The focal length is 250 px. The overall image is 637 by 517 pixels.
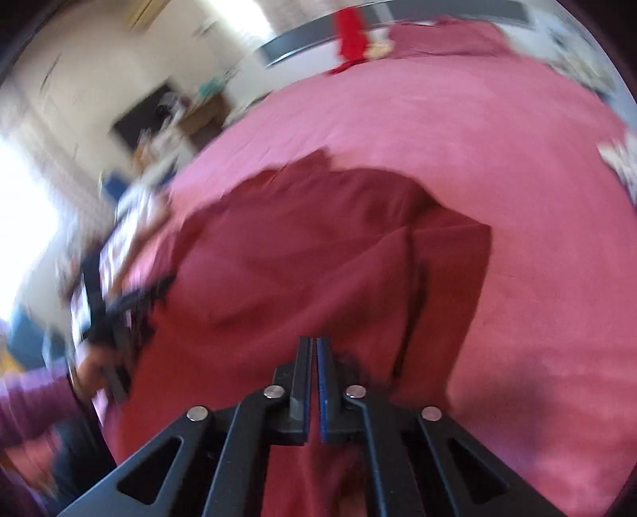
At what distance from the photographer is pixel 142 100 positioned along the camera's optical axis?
134.2cm

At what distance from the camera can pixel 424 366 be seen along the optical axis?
0.133 meters

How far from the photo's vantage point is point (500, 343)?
11.5cm

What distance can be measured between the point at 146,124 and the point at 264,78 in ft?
3.651

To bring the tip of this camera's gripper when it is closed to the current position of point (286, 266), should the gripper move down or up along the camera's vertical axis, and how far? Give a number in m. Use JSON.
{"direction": "up", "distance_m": 0.048}

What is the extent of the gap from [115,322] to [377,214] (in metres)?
0.336

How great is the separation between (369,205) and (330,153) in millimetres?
142

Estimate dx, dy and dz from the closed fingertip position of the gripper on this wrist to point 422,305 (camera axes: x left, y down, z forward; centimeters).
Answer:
(-7.2, -1.8, 2.4)

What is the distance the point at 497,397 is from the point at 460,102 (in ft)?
1.310

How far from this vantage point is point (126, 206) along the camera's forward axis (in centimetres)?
108.9

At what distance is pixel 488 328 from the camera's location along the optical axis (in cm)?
12.4

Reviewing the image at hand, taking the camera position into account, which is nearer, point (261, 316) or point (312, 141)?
point (261, 316)

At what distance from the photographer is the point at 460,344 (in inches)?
5.06

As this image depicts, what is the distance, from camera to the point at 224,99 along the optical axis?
1.678m

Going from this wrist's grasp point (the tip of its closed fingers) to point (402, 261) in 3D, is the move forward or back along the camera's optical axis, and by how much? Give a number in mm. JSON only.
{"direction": "forward", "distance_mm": 32}

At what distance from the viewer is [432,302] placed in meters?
0.151

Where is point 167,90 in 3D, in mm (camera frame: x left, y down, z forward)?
(1334, -1722, 1445)

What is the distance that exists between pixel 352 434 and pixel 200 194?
50.7 centimetres

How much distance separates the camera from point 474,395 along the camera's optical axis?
0.356 feet

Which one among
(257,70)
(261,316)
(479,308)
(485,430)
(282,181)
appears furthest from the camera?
(257,70)

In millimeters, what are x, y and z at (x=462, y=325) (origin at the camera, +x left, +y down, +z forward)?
(-95, 30, 134)

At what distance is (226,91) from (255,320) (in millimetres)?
2291

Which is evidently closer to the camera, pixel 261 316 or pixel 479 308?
pixel 479 308

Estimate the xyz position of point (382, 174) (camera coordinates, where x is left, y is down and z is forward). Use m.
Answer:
(-0.070, -0.105, 0.226)

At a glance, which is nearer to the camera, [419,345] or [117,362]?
[419,345]

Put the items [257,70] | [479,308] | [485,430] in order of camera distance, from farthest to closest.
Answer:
[257,70], [479,308], [485,430]

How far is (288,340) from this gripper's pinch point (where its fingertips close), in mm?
49
